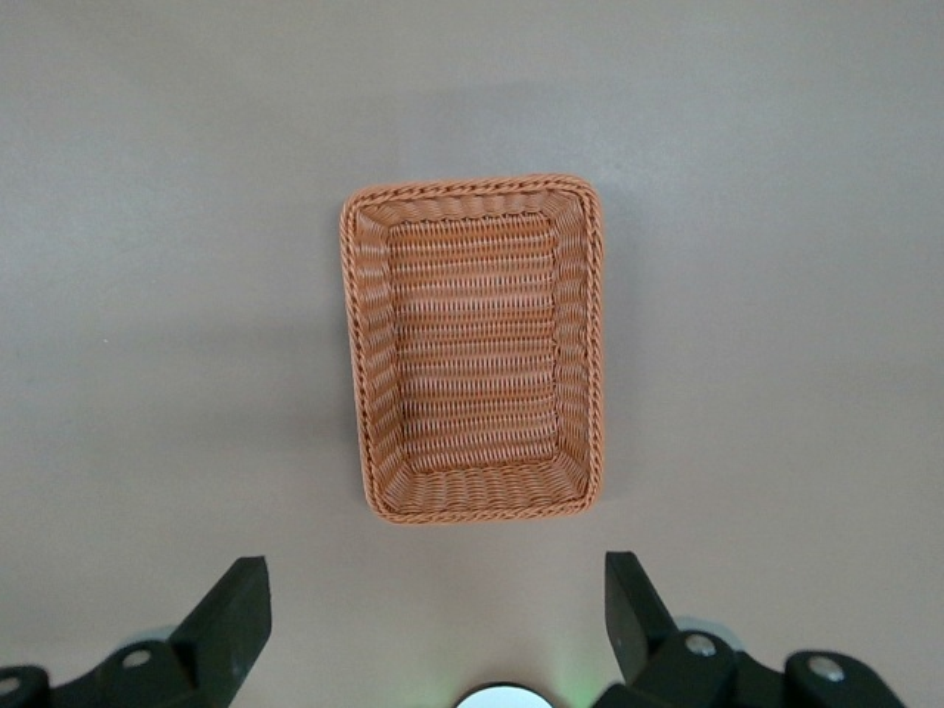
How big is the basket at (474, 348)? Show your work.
Actual span: about 34.0 cm
Edge pixels: (467, 181), (489, 520)
Span in pixels = sqrt((489 - 467)^2 + (520 - 181)^2) = 340 px
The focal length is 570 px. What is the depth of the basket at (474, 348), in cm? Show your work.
Distance = focal length * actual span / span in pixels = 570 * 34.0 / 340 = 57.0 cm
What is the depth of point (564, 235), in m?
0.571
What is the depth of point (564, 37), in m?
0.551
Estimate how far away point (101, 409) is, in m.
0.635
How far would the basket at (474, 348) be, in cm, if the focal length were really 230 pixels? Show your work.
Distance = focal length * actual span / span in pixels = 230 * 34.0 / 340 = 23.0 cm
